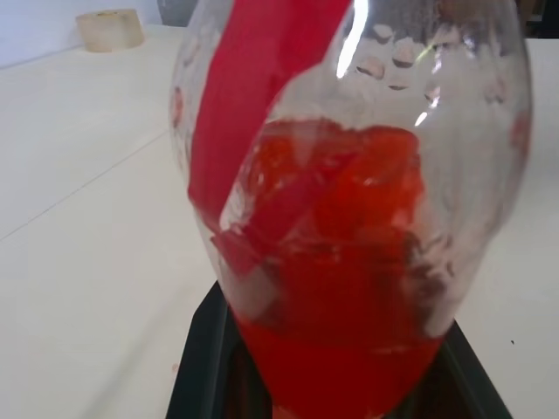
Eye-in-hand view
The surface at column 148, row 305 is how far from the camera (inches)? Number only.
Answer:
6.4
The surface at column 70, row 225 is how far from the camera (inches)? Number only.
Answer:
8.4
The surface at column 113, row 363 is how far from the camera (inches)? Number only.
Answer:
5.6
